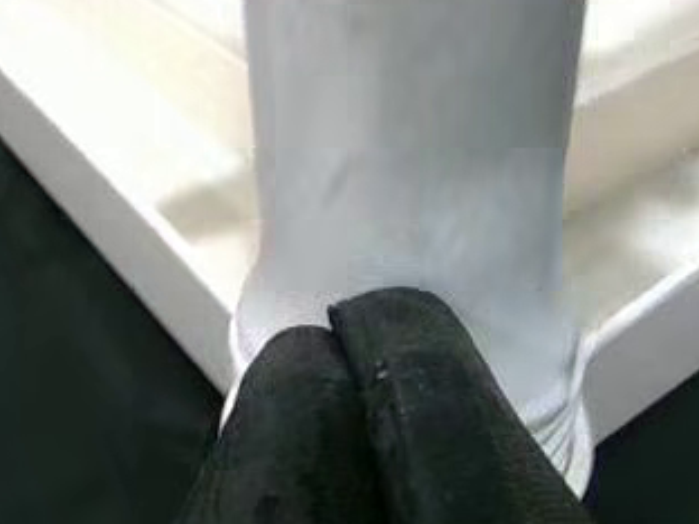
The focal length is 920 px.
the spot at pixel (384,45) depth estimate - 0.08 m
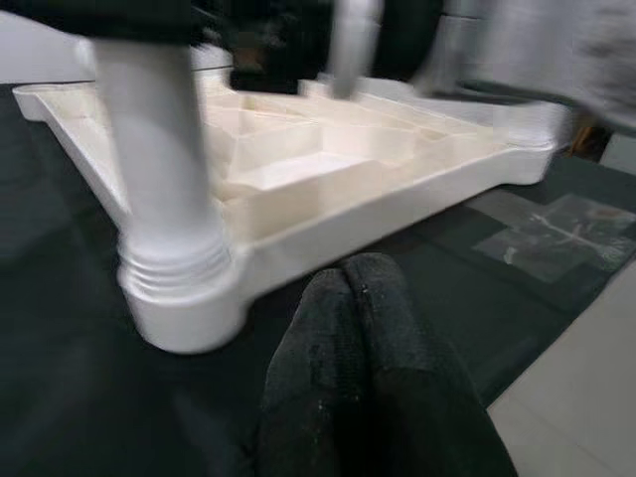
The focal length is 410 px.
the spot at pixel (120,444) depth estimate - 0.16 m
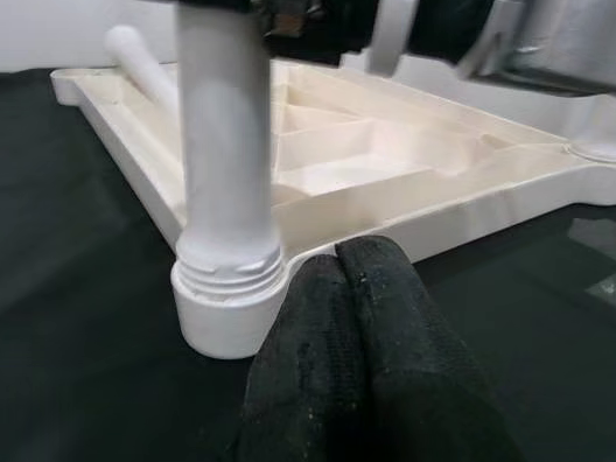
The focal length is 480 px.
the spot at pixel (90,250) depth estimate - 0.28 m
